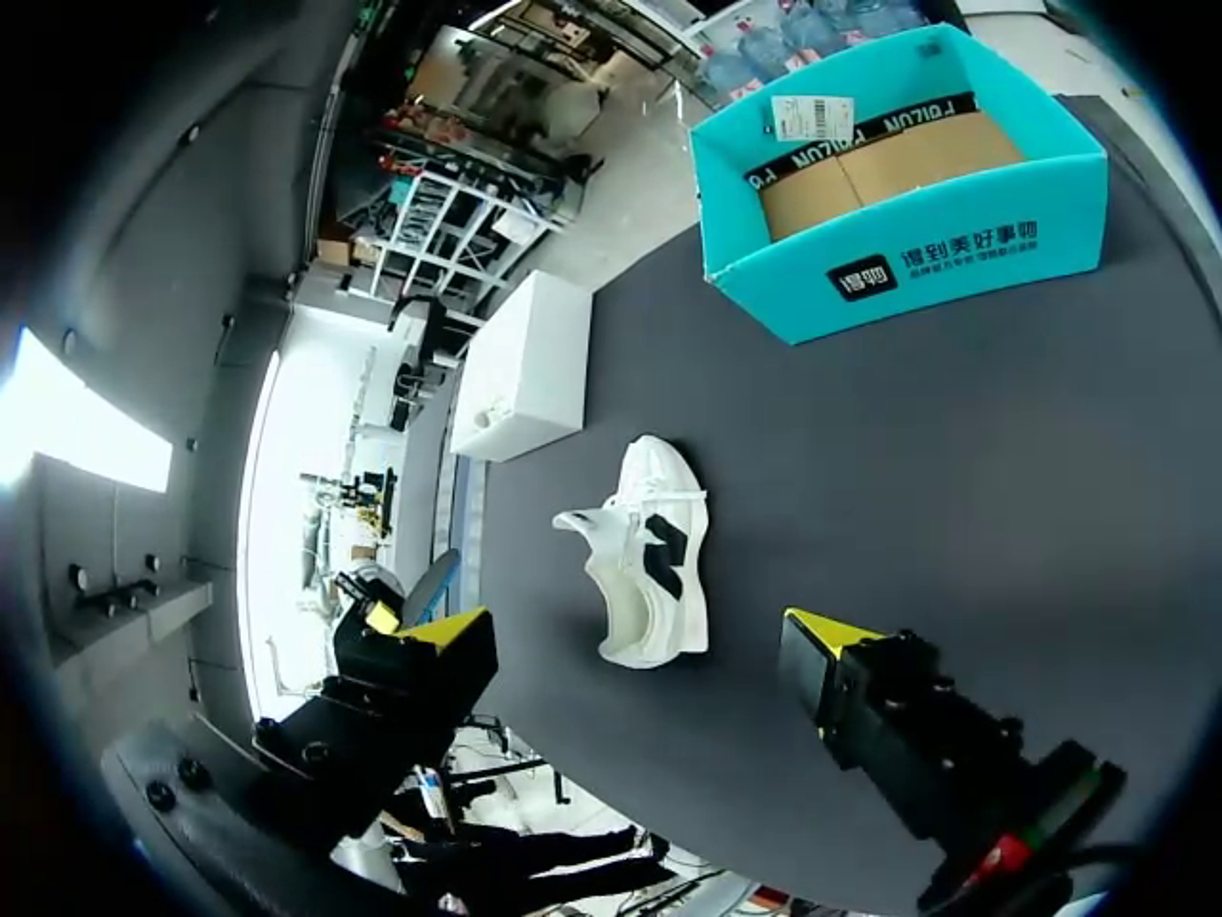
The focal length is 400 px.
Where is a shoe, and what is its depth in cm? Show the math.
Position in the image: (646, 533)
Opposite edges: (588, 574), (705, 532)
Apparent size = sqrt((705 - 588)**2 + (574 - 532)**2) = 124 px
Actual size ~ 14.6 cm
Depth = focal length * actual size / apparent size = 400 * 14.6 / 124 = 47.1 cm
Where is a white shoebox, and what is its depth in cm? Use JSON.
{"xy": [524, 373], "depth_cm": 64.3}
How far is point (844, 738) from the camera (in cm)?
6.3
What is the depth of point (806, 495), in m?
0.389
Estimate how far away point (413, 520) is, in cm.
186.1
